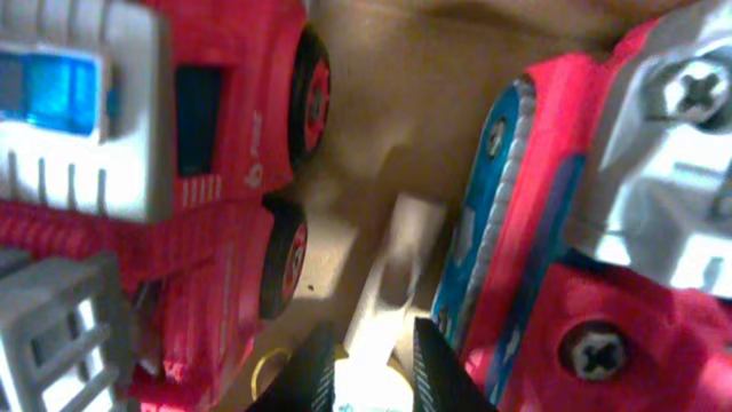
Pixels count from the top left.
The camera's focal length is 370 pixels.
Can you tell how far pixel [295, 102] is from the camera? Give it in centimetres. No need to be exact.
Depth: 8cm.
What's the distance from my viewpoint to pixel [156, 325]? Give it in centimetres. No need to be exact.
I'd estimate 7cm.
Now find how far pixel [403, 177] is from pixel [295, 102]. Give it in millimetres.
Approximately 45mm.
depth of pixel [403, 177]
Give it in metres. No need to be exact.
0.11m.
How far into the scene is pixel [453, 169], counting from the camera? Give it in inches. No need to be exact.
I'd estimate 4in.
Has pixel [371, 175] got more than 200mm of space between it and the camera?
no
